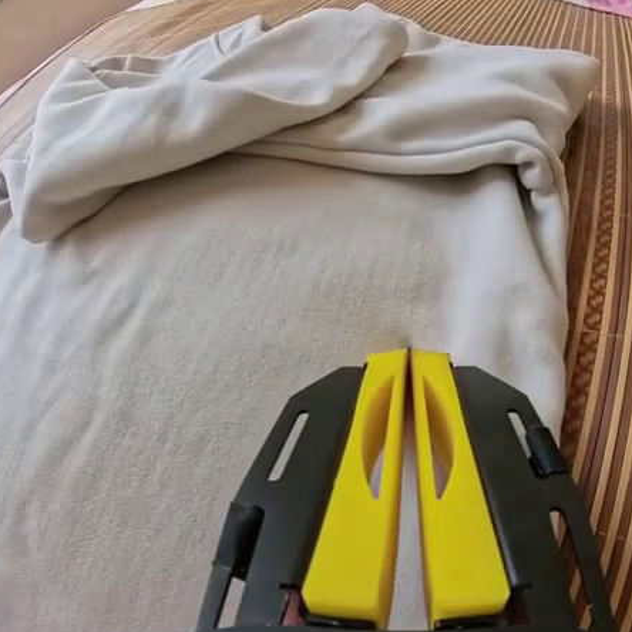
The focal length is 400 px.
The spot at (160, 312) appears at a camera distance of 202 mm.
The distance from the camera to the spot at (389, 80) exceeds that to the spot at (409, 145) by 43 mm.
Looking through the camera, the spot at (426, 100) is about 218 mm away.
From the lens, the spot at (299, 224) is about 214 mm away.
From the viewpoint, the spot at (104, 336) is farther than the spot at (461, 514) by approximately 138 mm.
